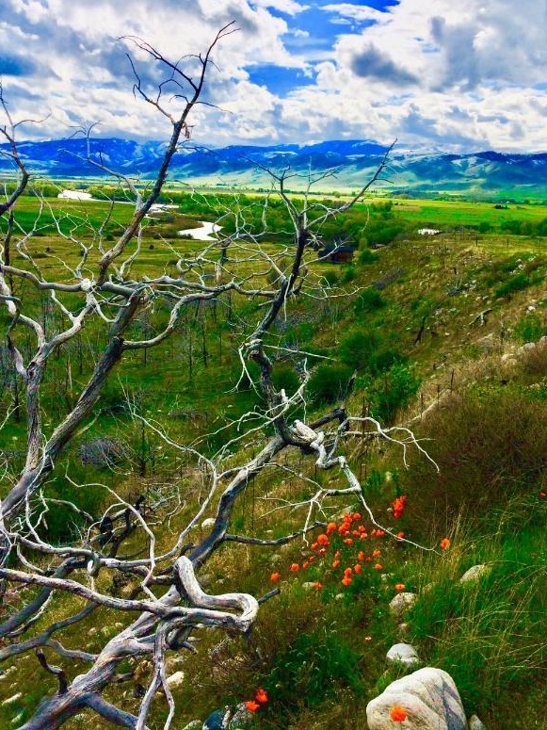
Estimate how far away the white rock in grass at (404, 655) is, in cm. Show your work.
Opposite edges: (385, 656), (419, 656)
Physical size ≈ 24.6 cm
Size in pixels = 419 - 385 = 34 px
Focal length ≈ 480 px
Depth = focal length × physical size / size in pixels = 480 × 24.6 / 34 = 347.3 cm
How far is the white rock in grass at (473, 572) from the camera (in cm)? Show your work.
Opposite edges: (461, 583), (486, 564)
Physical size ≈ 26.8 cm
Size in pixels = √((486 - 461)² + (583 - 564)²) = 31 px
Depth = focal length × physical size / size in pixels = 480 × 26.8 / 31 = 415.0 cm
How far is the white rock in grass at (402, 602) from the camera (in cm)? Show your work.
Opposite edges: (390, 612), (415, 593)
Physical size ≈ 27.1 cm
Size in pixels = √((415 - 390)² + (612 - 593)²) = 31 px
Depth = focal length × physical size / size in pixels = 480 × 27.1 / 31 = 419.6 cm
